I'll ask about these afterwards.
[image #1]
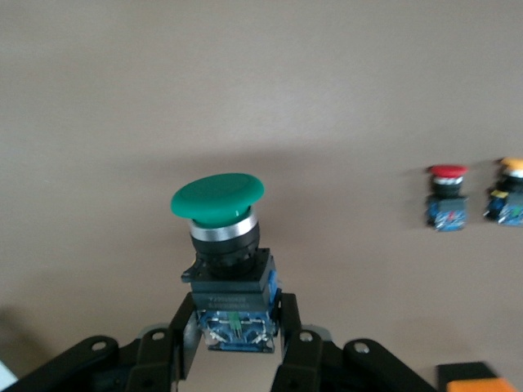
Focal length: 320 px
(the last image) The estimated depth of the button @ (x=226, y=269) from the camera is 136 millimeters.
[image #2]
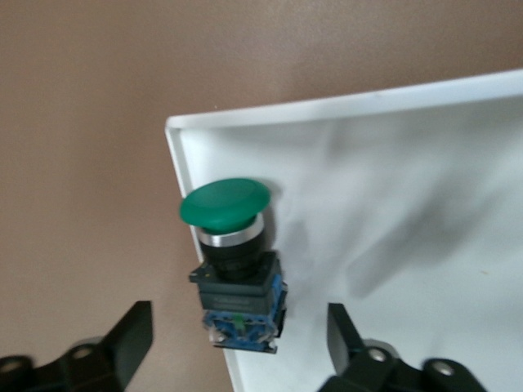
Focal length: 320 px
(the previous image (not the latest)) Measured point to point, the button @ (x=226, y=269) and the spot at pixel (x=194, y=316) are 28 millimeters apart.
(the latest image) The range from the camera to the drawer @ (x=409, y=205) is 168 millimeters.
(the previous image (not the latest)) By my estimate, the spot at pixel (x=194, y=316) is 142 millimeters from the camera.
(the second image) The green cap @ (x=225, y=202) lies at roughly 155 millimeters from the camera.
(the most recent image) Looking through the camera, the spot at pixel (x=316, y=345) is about 222 millimeters away.
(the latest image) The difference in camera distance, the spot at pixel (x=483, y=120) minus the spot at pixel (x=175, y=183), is -101 millimeters.
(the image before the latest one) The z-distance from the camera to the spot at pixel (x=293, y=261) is 421 millimeters.
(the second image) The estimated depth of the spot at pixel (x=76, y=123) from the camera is 245 millimeters.
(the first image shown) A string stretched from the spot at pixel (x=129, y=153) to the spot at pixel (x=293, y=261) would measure 252 millimeters.
